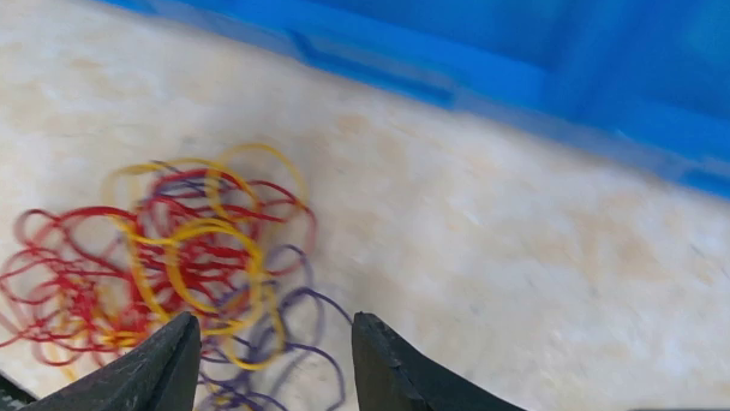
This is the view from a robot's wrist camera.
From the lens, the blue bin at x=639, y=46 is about 14.9 cm away.
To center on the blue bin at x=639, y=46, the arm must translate right.
